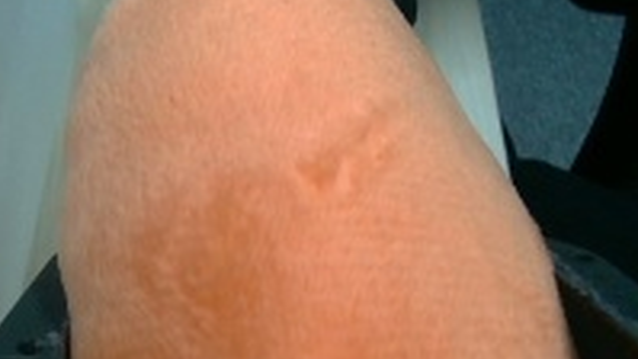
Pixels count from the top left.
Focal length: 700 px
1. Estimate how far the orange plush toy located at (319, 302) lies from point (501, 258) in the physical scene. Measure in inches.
1in
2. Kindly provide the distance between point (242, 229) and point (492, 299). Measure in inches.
1in
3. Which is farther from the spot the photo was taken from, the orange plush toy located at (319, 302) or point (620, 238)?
Point (620, 238)
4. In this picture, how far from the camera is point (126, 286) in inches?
3in
